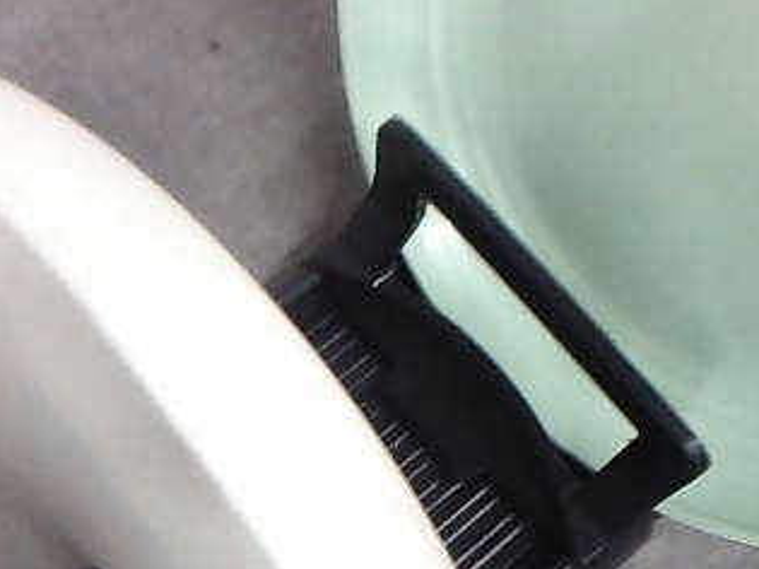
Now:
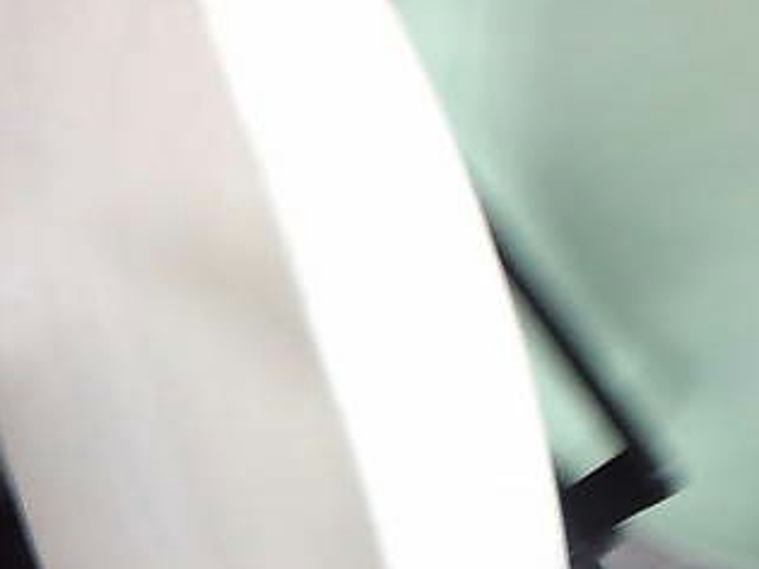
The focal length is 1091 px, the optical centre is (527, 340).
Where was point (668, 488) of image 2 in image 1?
[697, 469]
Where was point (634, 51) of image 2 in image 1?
[614, 4]
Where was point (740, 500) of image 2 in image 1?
out of view
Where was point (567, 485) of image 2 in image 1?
[588, 483]
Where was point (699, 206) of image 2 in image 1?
[701, 163]
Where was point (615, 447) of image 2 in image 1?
[635, 431]
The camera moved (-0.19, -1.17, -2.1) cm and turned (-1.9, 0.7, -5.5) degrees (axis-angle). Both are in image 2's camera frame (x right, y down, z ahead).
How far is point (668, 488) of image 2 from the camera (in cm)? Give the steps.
In image 1: (697, 469)
Lens distortion: small
Without the rotation = (697, 469) rotated by (1.9, -0.7, 5.5) degrees = (671, 447)
Disparity in y = 447 - 488 = -41 px
Pixels from centre = 447 - 340 = 107 px
Depth = (focal length * move down - pixels from centre * move ahead) / disparity = (1091 * (-1.17) - 107 * (-2.1)) / (-41) = (-1276.47 - (-224.7)) / (-41) = -1051.77 / (-41) = 25.7 cm
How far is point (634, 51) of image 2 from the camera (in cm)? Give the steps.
In image 1: (614, 4)
Lens distortion: small
Without the rotation = (614, 4) rotated by (1.9, -0.7, 5.5) degrees = (635, -26)
Disparity in y = -26 - 51 = -77 px
Pixels from centre = -26 - 340 = -366 px
Depth = (focal length * move down - pixels from centre * move ahead) / disparity = (1091 * (-1.17) - (-366) * (-2.1)) / (-77) = (-1276.47 - 768.6) / (-77) = -2045.07 / (-77) = 26.6 cm
